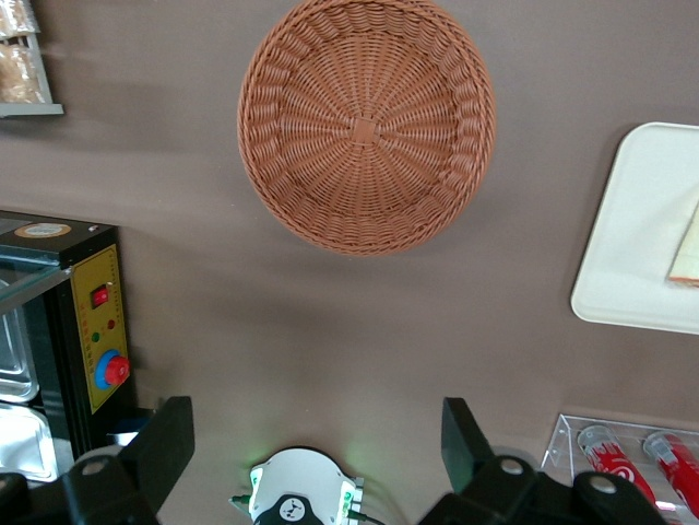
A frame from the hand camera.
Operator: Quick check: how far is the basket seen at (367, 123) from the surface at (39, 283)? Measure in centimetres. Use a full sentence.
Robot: The direct distance between the basket seen at (367, 123) and the surface at (39, 283) works out to 41.6 centimetres.
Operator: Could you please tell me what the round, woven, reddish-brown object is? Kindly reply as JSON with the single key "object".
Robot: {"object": "wicker basket"}
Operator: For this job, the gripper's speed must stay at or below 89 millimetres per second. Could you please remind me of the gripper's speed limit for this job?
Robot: The gripper's speed limit for this job is 89 millimetres per second.
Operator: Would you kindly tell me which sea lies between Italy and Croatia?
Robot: The Adriatic Sea lies between Italy and Croatia.
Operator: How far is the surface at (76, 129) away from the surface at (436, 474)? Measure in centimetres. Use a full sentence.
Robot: The vector from the surface at (76, 129) to the surface at (436, 474) has a length of 76.5 centimetres.
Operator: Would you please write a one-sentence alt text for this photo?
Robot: A robot's view down onto a grey surface with a woven basket, a white tray, red cans in a clear container and a black and yellow machine.
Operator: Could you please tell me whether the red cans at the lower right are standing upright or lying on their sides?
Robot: Lying on their sides
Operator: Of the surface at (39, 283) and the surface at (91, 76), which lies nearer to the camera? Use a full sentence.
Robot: Of the surface at (39, 283) and the surface at (91, 76), the shallower in depth is the surface at (39, 283).
